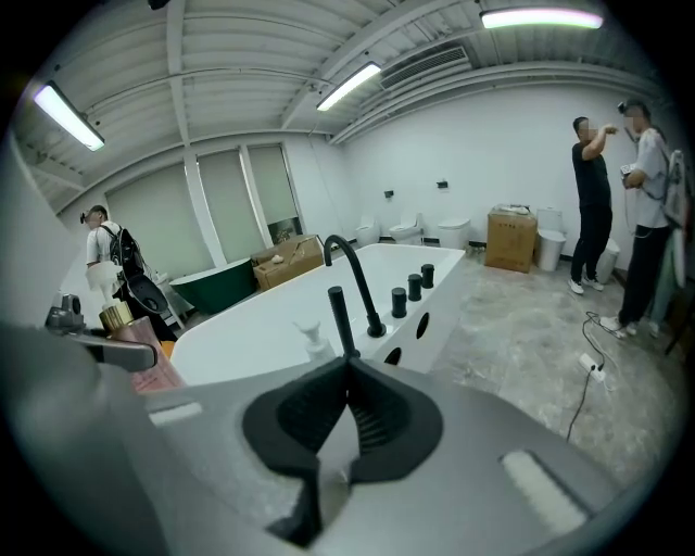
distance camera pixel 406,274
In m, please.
About 1.15 m

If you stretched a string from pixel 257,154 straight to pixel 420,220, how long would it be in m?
About 3.36 m

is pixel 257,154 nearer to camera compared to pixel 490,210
No

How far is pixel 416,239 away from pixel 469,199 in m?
About 1.16 m

